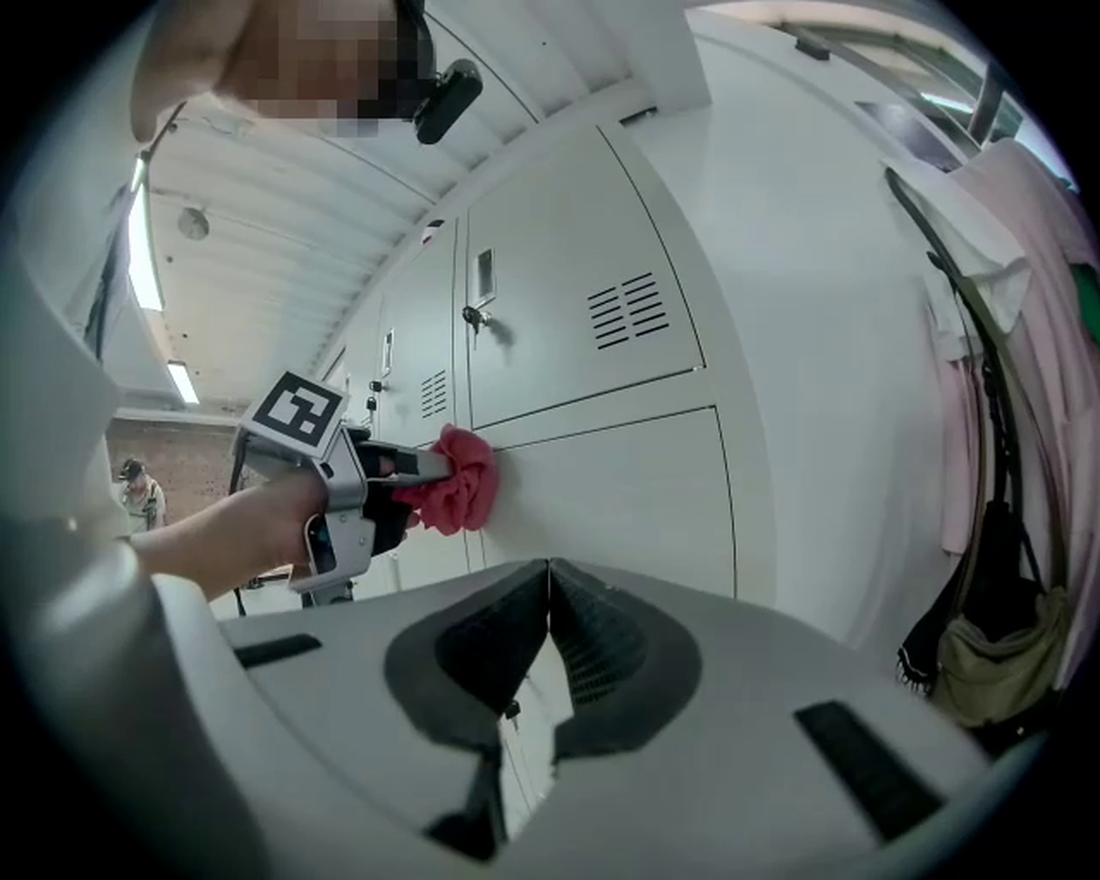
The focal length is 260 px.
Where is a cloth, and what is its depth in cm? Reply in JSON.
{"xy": [449, 506], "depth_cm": 26.3}
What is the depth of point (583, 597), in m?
0.081
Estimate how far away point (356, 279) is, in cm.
154.3
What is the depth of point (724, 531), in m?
0.166
